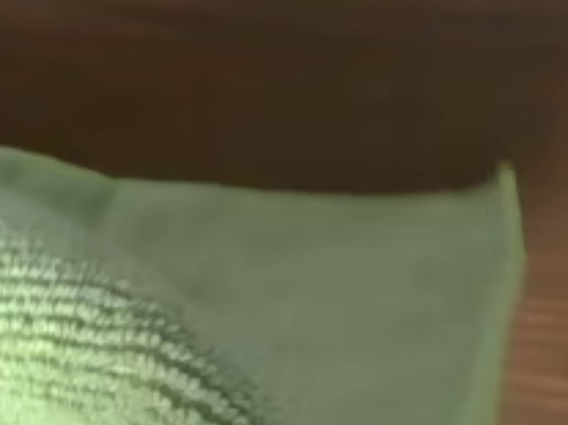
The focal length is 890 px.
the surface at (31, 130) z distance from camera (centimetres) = 34.6
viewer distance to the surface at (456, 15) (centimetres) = 31.9
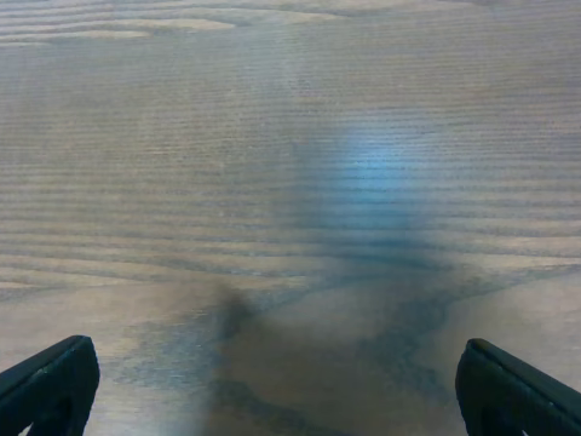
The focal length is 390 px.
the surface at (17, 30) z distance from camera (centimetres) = 28.7
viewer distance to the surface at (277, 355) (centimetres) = 17.2
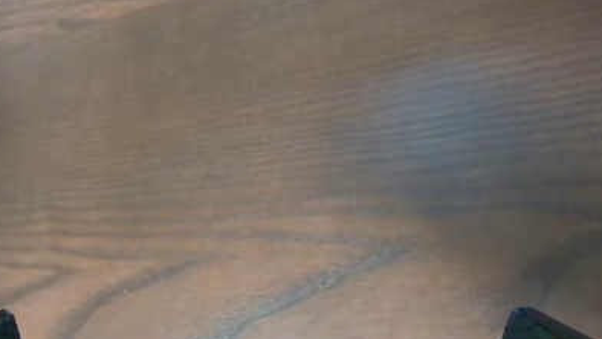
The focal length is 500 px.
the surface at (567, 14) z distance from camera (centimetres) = 24.6
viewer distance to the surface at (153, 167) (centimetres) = 29.0
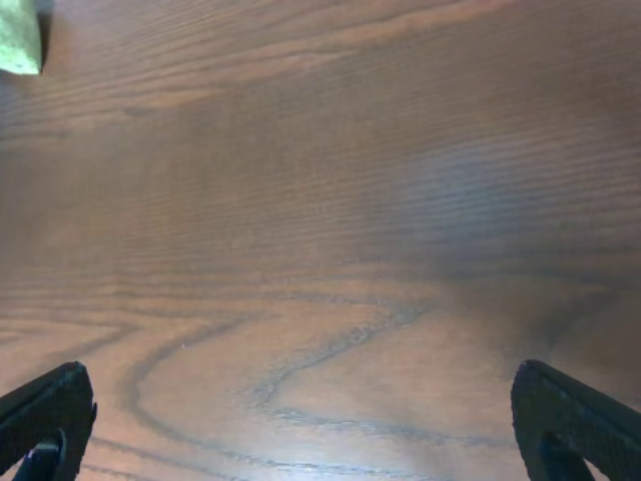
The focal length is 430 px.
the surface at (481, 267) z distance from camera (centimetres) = 22.9
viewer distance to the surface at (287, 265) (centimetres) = 26.6
